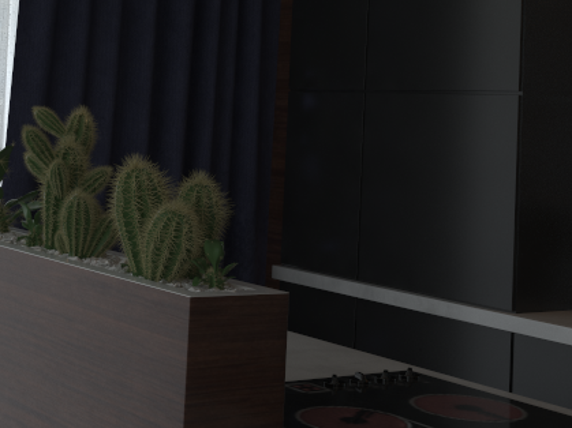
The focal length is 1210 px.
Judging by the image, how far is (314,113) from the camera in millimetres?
3804

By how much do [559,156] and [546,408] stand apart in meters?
1.28

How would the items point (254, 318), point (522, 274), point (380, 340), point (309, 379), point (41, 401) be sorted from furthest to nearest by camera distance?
point (380, 340) → point (522, 274) → point (309, 379) → point (41, 401) → point (254, 318)

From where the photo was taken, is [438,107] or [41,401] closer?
[41,401]

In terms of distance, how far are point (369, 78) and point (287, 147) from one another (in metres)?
0.43

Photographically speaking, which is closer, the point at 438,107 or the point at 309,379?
the point at 309,379

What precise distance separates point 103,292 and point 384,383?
59cm

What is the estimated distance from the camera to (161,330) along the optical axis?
1.75 metres

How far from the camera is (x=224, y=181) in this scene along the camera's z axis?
3.84 m

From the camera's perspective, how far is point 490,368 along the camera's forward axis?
10.8 ft

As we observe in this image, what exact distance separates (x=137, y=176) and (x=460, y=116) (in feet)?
5.45

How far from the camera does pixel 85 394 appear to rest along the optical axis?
191 cm

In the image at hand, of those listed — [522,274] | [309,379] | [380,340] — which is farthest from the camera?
[380,340]

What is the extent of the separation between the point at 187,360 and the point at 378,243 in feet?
6.36

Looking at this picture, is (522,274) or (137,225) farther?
(522,274)

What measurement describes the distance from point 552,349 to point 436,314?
358 mm

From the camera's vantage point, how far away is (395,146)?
3538mm

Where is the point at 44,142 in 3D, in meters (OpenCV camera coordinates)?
(-0.42, -0.12, 2.09)

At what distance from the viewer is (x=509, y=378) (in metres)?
3.25

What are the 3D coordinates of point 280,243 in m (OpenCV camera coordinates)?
(-0.02, 0.09, 3.96)

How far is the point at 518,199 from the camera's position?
3.22m

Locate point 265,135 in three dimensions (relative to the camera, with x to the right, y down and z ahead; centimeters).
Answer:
(-7, -25, 396)

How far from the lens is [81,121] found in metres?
2.18
